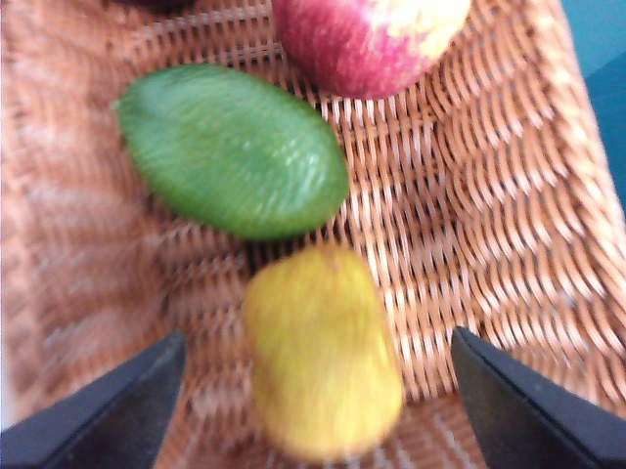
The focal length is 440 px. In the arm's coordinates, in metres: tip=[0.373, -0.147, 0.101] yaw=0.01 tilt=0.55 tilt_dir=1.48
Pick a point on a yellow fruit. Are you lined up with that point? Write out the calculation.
Yellow fruit: pixel (323, 362)
Going straight down, the gripper lands at: (320, 338)
Offset right in the picture ≈ 0.001 m
Offset up in the picture ≈ -0.008 m
Picture right, in the arm's axes = (cos(yaw), sin(yaw)) = (cos(0.01), sin(0.01)) = (1.000, 0.010)
Picture up, in the arm's axes = (-sin(yaw), cos(yaw)) = (-0.010, 1.000)
Move = offset right × picture right + offset up × picture up = 0.001 × (1.000, 0.010) + (-0.008) × (-0.010, 1.000) = (0.001, -0.008) m
Goal = tip + move = (0.373, -0.147) + (0.001, -0.008) = (0.374, -0.155) m
Length of the move = √(0.001² + (-0.008)²) = 0.008 m
Lined up (within 0.02 m)? 0.008 < 0.02, so yes
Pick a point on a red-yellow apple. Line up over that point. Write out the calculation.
Red-yellow apple: pixel (367, 38)
Going straight down, the gripper lands at: (320, 338)
Offset right in the picture ≈ 0.015 m
Offset up in the picture ≈ 0.096 m
Picture right, in the arm's axes = (cos(yaw), sin(yaw)) = (cos(0.01), sin(0.01)) = (1.000, 0.010)
Picture up, in the arm's axes = (-sin(yaw), cos(yaw)) = (-0.010, 1.000)
Move = offset right × picture right + offset up × picture up = 0.015 × (1.000, 0.010) + 0.096 × (-0.010, 1.000) = (0.014, 0.096) m
Goal = tip + move = (0.373, -0.147) + (0.014, 0.096) = (0.387, -0.051) m
Length of the move = √(0.014² + 0.096²) = 0.097 m
Lined up already (within 0.02 m)? 0.097 ≥ 0.02, so no
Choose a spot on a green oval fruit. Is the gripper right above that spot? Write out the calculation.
Green oval fruit: pixel (235, 152)
Going straight down, the gripper lands at: (320, 338)
Offset right in the picture ≈ -0.027 m
Offset up in the picture ≈ 0.058 m
Picture right, in the arm's axes = (cos(yaw), sin(yaw)) = (cos(0.01), sin(0.01)) = (1.000, 0.010)
Picture up, in the arm's axes = (-sin(yaw), cos(yaw)) = (-0.010, 1.000)
Move = offset right × picture right + offset up × picture up = -0.027 × (1.000, 0.010) + 0.058 × (-0.010, 1.000) = (-0.028, 0.058) m
Goal = tip + move = (0.373, -0.147) + (-0.028, 0.058) = (0.345, -0.089) m
Length of the move = √((-0.028)² + 0.058²) = 0.064 m
Lined up (within 0.02 m)? 0.064 ≥ 0.02, so no
